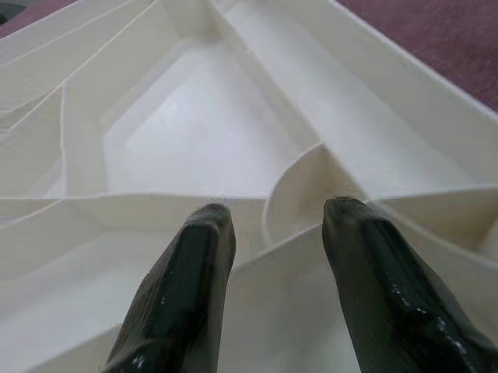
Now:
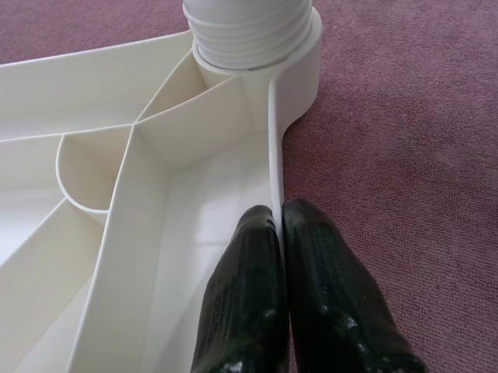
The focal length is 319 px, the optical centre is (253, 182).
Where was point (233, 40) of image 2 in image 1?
out of view
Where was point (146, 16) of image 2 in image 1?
out of view
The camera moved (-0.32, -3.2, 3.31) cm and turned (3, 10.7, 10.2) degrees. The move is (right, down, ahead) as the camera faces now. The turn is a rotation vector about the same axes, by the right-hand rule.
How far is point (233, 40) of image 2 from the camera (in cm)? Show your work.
In image 1: out of view, so can't triangulate
Depth ~ 12.6 cm
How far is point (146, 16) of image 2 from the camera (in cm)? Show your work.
In image 1: out of view, so can't triangulate
Depth ~ 24.1 cm
